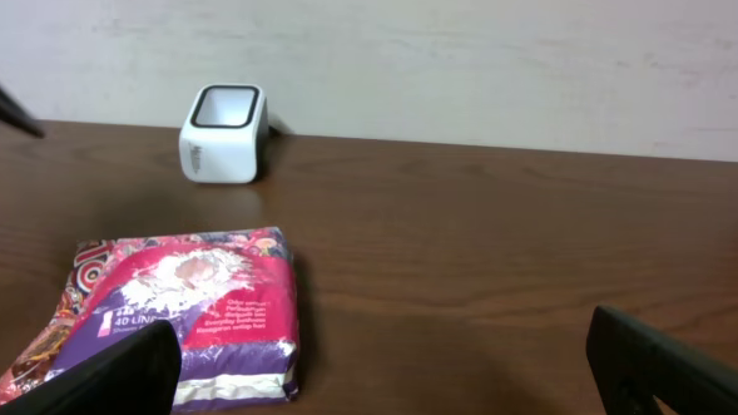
(1) For this image, determine the depth of the spot at x=617, y=127. Give it in cm.
Solution: 57 cm
(2) ok so the spot at x=642, y=351 and the spot at x=422, y=113, which one is further away from the camera in this shot
Solution: the spot at x=422, y=113
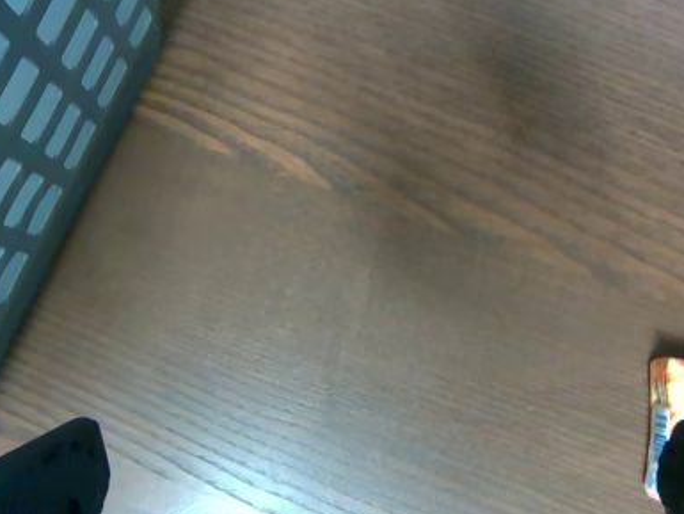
(3) For this image, determine the depth of the spot at x=196, y=445. Give it in cm.
Solution: 33 cm
(4) ok so the spot at x=38, y=36 and the spot at x=343, y=224, which one is further away from the camera in this shot
Solution: the spot at x=343, y=224
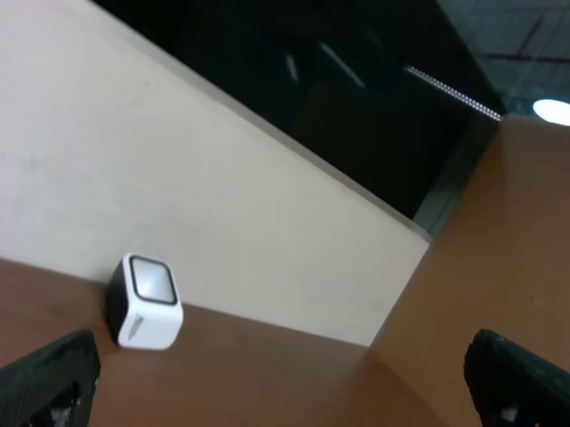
(5) For this image, determine the depth of the spot at x=308, y=107. Give it in cm.
Solution: 79 cm
(6) ok so the spot at x=116, y=49 and the spot at x=239, y=190, which one is further away from the camera in this shot
Solution: the spot at x=239, y=190
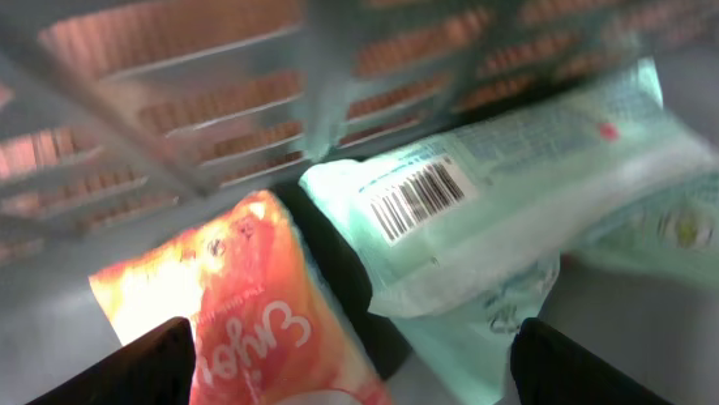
(7) For this image, determine the depth of the spot at x=593, y=0. Give it in cm.
Solution: 8 cm
